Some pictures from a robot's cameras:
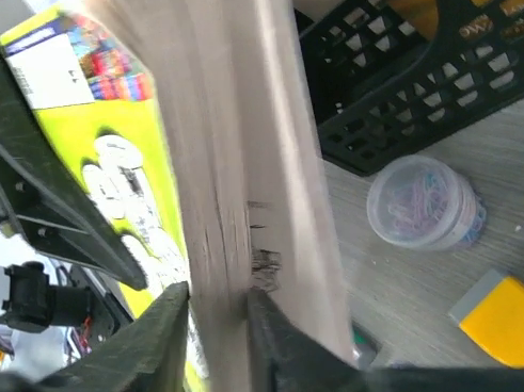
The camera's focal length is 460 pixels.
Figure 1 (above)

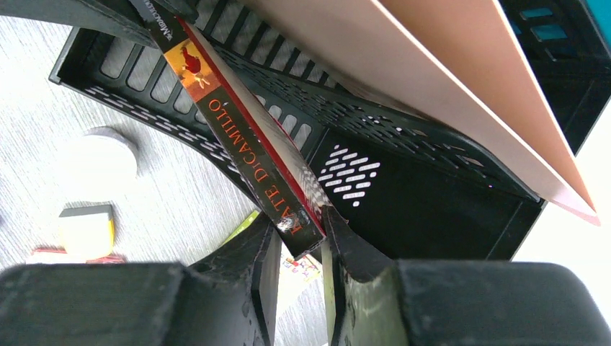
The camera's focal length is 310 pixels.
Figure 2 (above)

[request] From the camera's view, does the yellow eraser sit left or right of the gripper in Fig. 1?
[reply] right
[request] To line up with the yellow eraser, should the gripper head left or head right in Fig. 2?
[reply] left
